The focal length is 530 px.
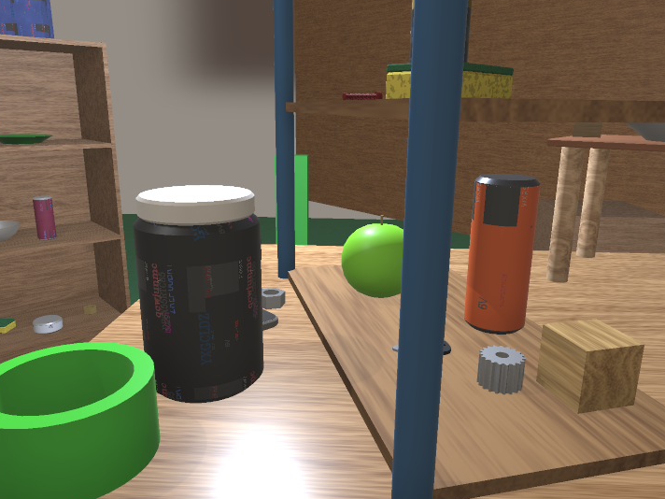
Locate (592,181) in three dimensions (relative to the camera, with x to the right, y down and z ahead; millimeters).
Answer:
(351, -91, 720)

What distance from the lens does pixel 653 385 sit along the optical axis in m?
0.399

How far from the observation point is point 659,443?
31.3 cm

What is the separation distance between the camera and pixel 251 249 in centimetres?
36.1

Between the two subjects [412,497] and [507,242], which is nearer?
[412,497]

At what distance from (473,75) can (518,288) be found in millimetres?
178

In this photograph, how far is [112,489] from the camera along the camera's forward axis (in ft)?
0.931

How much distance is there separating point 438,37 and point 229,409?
27.0 cm

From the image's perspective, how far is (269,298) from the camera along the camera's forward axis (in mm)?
538

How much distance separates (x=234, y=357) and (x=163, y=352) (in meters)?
0.047

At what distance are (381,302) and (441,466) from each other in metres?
0.255

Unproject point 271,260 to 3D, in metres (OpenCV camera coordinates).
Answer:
(-0.082, 0.015, 0.715)

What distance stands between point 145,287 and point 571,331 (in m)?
0.288

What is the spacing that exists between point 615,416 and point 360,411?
163 millimetres

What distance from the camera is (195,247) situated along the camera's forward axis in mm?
335

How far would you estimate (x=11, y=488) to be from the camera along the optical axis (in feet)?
0.870

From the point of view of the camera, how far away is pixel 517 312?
456mm

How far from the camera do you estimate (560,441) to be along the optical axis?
314 millimetres

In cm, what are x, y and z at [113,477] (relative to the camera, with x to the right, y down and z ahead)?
(-11.6, 12.1, 28.3)
